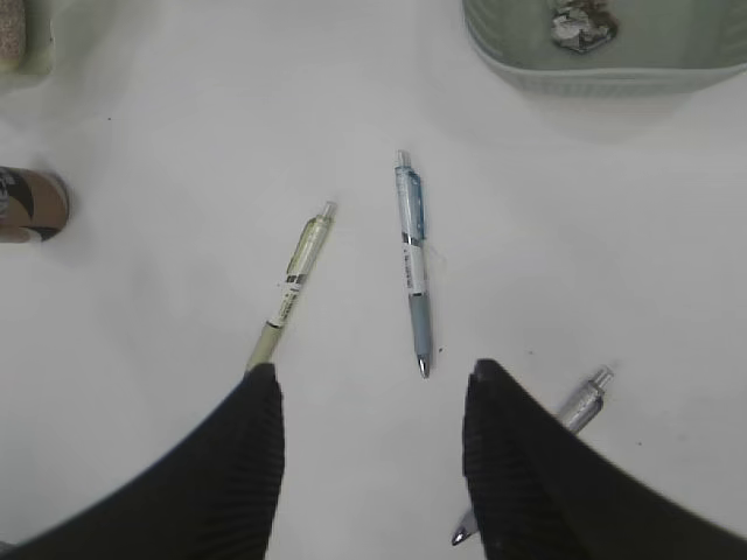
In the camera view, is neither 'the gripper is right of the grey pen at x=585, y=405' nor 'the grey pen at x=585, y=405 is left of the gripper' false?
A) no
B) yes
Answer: A
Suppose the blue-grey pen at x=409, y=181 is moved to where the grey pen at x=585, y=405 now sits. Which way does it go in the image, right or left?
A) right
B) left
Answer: A
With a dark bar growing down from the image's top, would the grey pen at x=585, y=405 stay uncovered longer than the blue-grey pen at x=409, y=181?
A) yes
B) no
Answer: A
